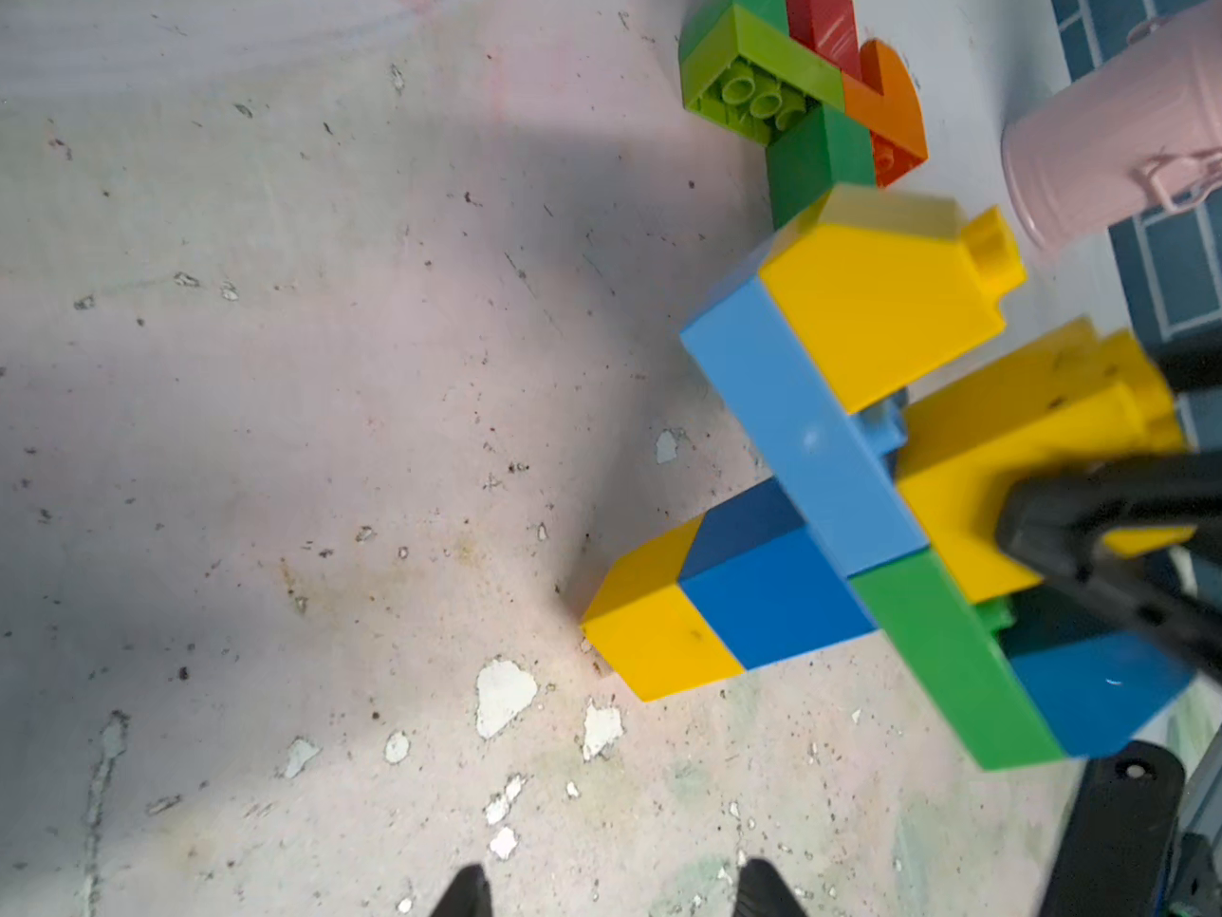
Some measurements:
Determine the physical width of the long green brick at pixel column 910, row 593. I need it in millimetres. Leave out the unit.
19
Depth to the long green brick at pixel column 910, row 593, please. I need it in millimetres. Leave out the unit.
136
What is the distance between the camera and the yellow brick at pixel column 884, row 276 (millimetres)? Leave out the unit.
108
